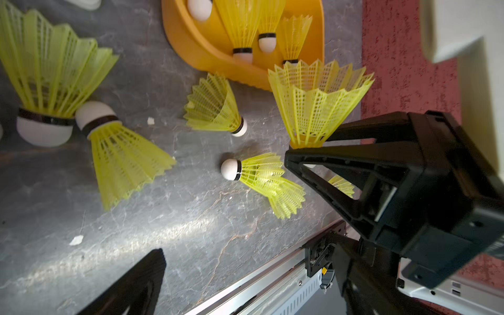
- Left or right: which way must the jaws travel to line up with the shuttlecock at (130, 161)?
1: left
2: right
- 1: left
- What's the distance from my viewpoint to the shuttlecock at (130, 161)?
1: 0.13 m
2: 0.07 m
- 1: 0.13 m
